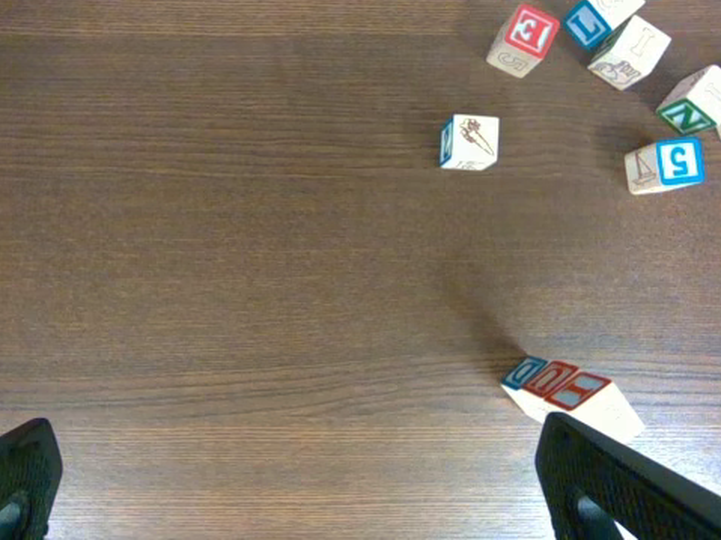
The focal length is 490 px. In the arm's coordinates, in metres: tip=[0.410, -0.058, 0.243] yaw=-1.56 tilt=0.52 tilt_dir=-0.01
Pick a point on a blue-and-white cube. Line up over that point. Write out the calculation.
Blue-and-white cube: pixel (667, 164)
Where the gripper would land: (296, 341)
Error right in the picture ~ 0.248 m
Error up in the picture ~ 0.122 m
Picture right, in the arm's axes = (cos(yaw), sin(yaw)) = (cos(-1.56), sin(-1.56)) = (0.011, -1.000)
Picture up, in the arm's axes = (-sin(yaw), cos(yaw)) = (1.000, 0.011)
Move = error right * picture right + error up * picture up = 0.248 * (0.011, -1.000) + 0.122 * (1.000, 0.011) = (0.125, -0.247) m
Goal = tip + move = (0.410, -0.058) + (0.125, -0.247) = (0.535, -0.305) m
Distance to move = sqrt(0.125**2 + (-0.247)**2) = 0.277 m
Lined up before the move (within 0.02 m)? 0.277 >= 0.02, so no
